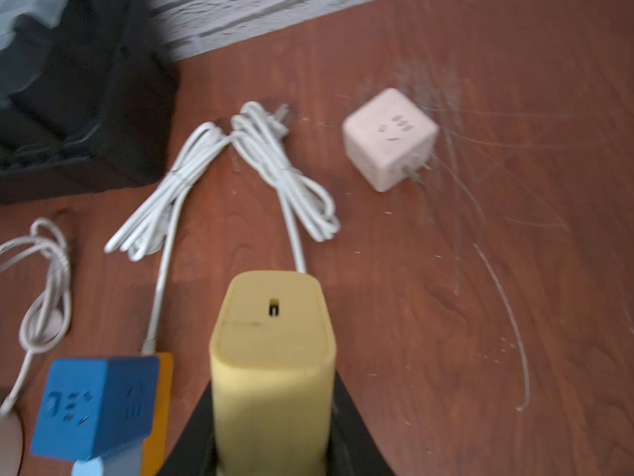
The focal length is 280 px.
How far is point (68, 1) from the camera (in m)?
0.261
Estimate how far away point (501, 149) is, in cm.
26.6
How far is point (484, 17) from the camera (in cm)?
32.0
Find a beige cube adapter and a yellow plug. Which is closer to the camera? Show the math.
Beige cube adapter: at (388, 138), depth ≈ 24.2 cm
Yellow plug: at (274, 343), depth ≈ 6.0 cm
Depths: 6.0 < 24.2
Closer to the camera: yellow plug
